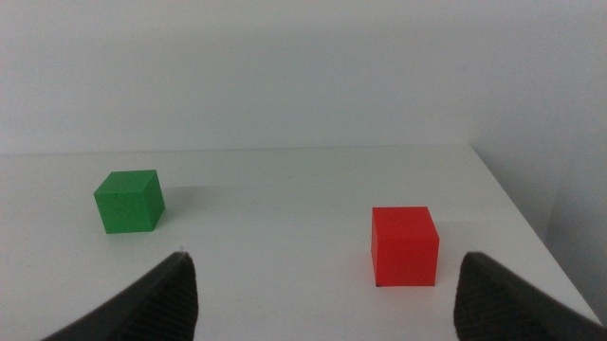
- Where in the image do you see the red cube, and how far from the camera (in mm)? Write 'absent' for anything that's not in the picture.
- column 404, row 245, 350 millimetres
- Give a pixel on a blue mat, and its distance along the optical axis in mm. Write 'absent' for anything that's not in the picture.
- absent
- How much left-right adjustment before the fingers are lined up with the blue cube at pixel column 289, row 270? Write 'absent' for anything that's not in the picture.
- absent
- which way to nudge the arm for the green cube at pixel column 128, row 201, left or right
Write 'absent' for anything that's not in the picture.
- left
